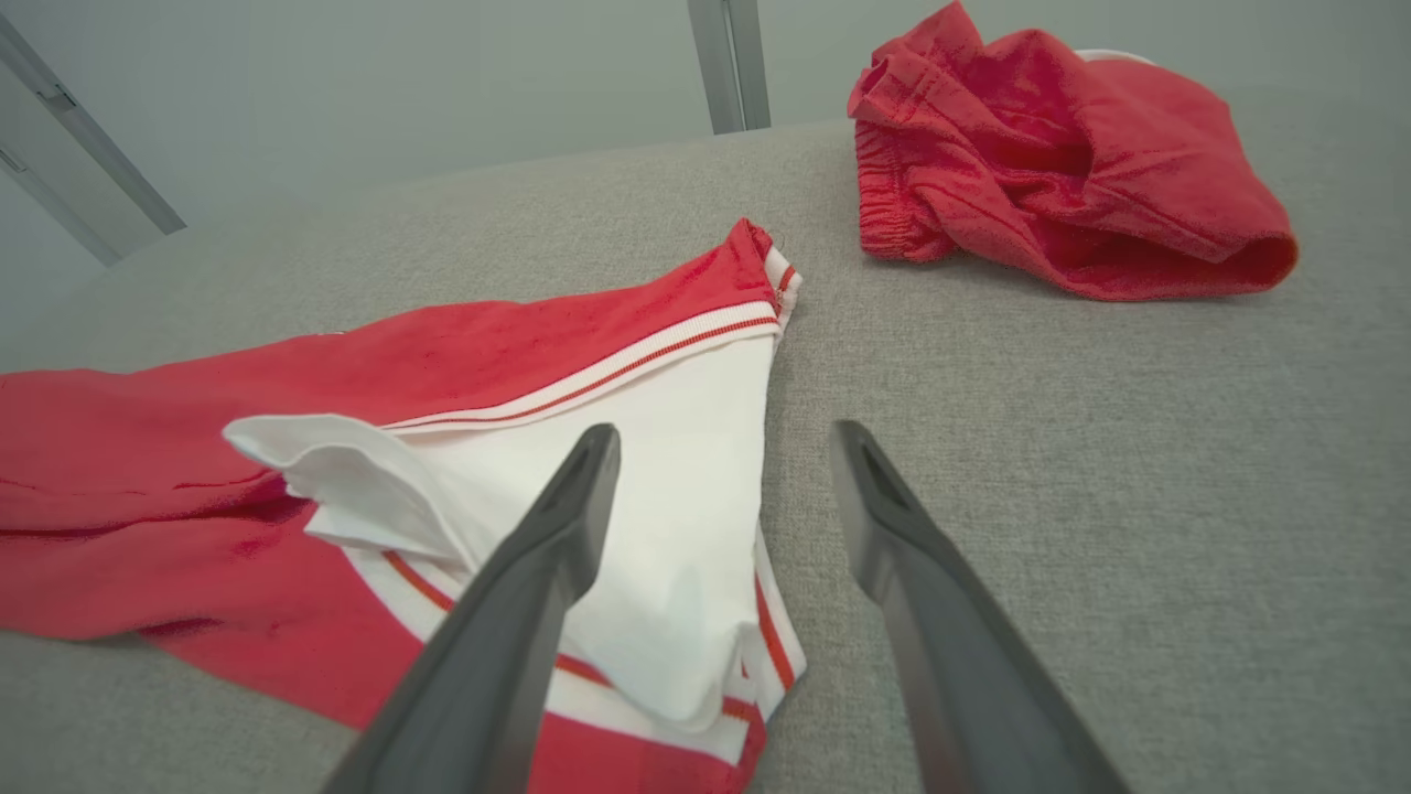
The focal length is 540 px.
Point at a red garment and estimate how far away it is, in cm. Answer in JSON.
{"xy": [1051, 161], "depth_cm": 19.1}
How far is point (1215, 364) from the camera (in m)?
0.163
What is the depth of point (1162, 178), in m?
0.162
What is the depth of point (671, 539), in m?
0.148
